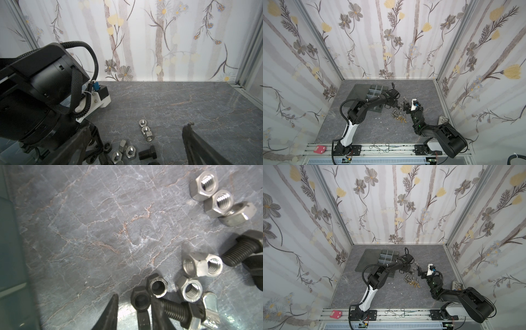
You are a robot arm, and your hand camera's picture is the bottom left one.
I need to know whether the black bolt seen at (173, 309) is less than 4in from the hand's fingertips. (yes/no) yes
